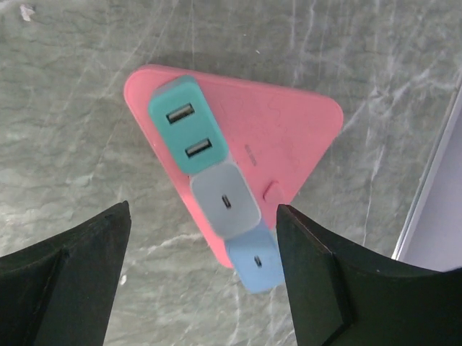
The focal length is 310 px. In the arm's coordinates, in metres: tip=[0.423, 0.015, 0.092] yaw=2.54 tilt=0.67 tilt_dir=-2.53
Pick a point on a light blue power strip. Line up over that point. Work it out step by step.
Light blue power strip: pixel (179, 108)
Spot straight below the gripper: (200, 206)
Offset right in the picture ≈ -0.009 m
Offset up in the picture ≈ 0.047 m
Picture right, in the arm's axes = (cos(yaw), sin(yaw)) = (cos(2.54), sin(2.54)) = (-0.824, 0.566)
Picture up, in the arm's axes = (-sin(yaw), cos(yaw)) = (-0.566, -0.824)
Move = offset right × picture right + offset up × picture up = -0.009 × (-0.824, 0.566) + 0.047 × (-0.566, -0.824) = (-0.019, -0.044) m
Target = tip + move = (0.423, 0.015) + (-0.019, -0.044) = (0.404, -0.029) m
Length of the move = √((-0.019)² + (-0.044)²) = 0.048 m
Lined up already (within 0.02 m)? 0.048 ≥ 0.02, so no
